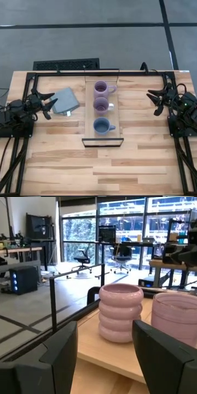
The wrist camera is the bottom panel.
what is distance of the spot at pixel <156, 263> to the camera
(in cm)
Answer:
184
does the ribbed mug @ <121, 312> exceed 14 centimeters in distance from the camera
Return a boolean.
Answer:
True
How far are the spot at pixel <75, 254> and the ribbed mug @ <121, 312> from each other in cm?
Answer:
452
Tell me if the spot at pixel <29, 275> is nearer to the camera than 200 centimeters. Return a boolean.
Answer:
False
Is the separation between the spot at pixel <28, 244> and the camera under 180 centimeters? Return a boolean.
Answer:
False
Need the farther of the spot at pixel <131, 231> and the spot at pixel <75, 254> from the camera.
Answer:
spot at pixel <75, 254>
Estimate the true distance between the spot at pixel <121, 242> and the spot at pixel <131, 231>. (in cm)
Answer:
72
